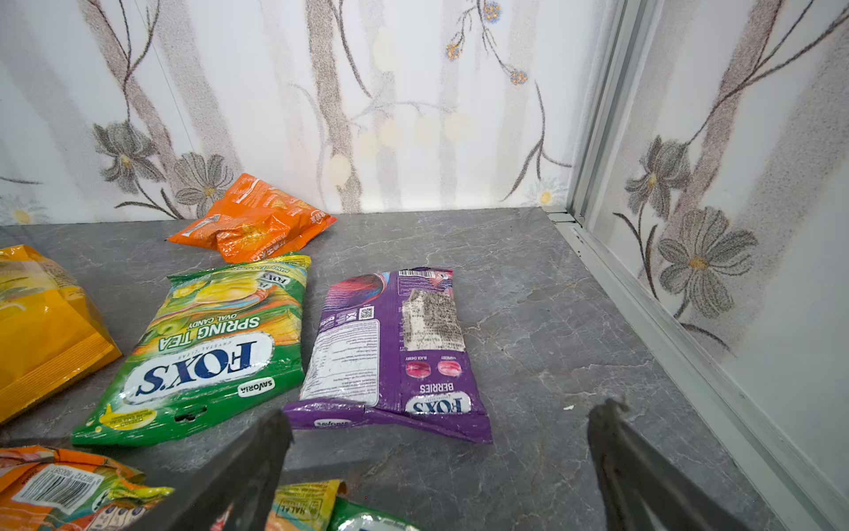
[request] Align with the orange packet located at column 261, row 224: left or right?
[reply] Left, judging by the image.
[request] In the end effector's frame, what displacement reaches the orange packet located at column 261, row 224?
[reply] Go 0.208 metres to the left, 0.039 metres down and 0.275 metres forward.
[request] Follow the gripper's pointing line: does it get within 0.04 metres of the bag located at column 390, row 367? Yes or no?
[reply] No
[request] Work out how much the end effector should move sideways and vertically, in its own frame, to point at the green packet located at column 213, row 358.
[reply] The in-plane displacement from the gripper axis to the green packet located at column 213, row 358 amounts to 0.164 metres to the left and 0.074 metres down.
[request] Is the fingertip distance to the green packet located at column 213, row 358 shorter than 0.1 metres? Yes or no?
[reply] No
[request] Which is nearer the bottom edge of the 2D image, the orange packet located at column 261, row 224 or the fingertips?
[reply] The fingertips are nearer the bottom of the 2D image than the orange packet located at column 261, row 224.
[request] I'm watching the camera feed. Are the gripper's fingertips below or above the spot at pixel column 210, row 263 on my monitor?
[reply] In the image, the gripper's fingertips are below the spot at pixel column 210, row 263.
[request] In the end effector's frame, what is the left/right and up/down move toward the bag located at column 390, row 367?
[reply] The in-plane displacement from the gripper axis to the bag located at column 390, row 367 amounts to 0.031 metres to the left and 0.074 metres down.
